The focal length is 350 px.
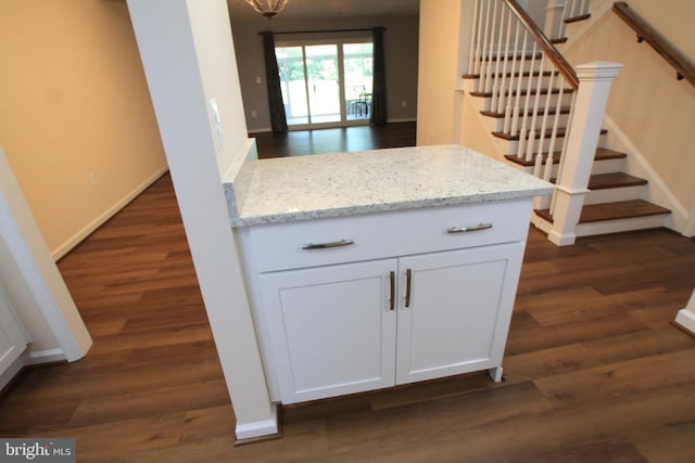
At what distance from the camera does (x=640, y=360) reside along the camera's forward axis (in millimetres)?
1562

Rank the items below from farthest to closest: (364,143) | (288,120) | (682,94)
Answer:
1. (288,120)
2. (364,143)
3. (682,94)

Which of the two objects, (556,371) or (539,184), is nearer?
(539,184)

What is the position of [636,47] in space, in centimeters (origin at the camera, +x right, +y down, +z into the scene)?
(230, -147, 279)

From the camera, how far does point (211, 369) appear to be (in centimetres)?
162

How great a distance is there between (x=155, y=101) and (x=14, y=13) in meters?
2.97

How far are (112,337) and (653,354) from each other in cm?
265

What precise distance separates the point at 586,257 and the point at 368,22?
7316 millimetres

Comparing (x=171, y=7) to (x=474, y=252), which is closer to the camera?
(x=171, y=7)

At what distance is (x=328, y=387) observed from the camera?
4.29 ft

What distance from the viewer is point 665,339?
167cm

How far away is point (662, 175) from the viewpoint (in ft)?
8.89

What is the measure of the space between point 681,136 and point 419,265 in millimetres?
2742

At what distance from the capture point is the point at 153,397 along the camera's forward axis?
4.91 ft

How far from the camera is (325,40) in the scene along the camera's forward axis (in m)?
7.83

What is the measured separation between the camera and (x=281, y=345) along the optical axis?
1.19 m

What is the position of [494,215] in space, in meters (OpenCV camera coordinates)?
(0.47, -0.05, 1.11)

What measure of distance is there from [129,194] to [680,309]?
4893 millimetres

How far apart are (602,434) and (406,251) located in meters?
1.01

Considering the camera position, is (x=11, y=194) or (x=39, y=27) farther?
(x=39, y=27)

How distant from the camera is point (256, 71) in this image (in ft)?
25.8

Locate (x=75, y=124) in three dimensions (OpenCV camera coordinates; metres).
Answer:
(-2.49, -0.98, 3.21)

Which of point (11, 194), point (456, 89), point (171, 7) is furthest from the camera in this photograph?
point (456, 89)
